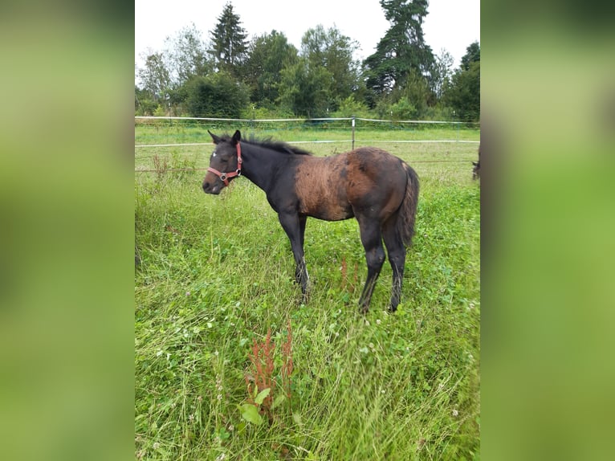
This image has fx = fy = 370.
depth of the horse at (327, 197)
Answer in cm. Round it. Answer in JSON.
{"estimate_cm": 261}
